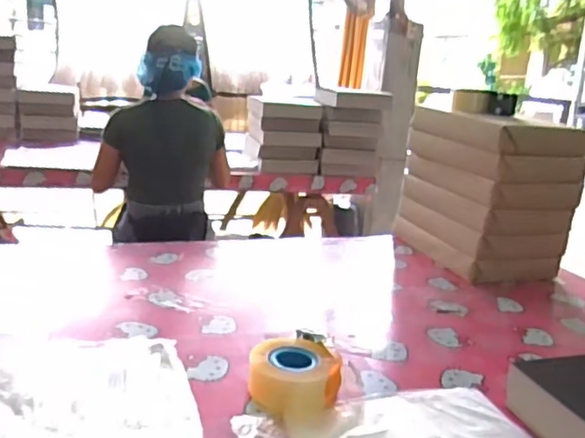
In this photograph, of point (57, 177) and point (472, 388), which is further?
point (57, 177)

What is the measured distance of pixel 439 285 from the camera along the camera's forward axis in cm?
135.9

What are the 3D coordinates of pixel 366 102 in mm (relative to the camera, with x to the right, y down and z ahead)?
(307, -486, 2478)

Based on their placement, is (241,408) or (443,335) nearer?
(241,408)

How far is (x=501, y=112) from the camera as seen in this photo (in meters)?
1.463

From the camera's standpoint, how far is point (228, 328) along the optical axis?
3.465 feet

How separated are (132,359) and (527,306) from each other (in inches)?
34.71

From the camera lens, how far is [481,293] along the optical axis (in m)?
1.341

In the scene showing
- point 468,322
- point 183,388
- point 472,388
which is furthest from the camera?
point 468,322

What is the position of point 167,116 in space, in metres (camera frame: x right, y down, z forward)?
(-0.411, -0.336, 1.939)

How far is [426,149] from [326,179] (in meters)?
1.010

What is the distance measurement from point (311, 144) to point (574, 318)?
4.757 feet

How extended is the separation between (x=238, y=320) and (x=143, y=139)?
1056 mm

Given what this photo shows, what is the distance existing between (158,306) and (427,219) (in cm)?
76.5

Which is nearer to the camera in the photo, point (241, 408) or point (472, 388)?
point (241, 408)

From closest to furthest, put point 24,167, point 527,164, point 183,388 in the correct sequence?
point 183,388, point 527,164, point 24,167

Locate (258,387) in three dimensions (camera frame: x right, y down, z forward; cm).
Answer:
(-4.9, 23.9, 83.8)

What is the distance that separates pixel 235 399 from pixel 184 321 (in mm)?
264

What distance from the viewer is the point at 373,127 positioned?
2.461 m

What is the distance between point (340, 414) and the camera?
827 mm

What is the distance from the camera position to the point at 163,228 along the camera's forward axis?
6.382ft

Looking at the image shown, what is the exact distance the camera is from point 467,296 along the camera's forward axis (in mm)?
1308

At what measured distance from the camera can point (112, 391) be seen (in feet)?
2.487
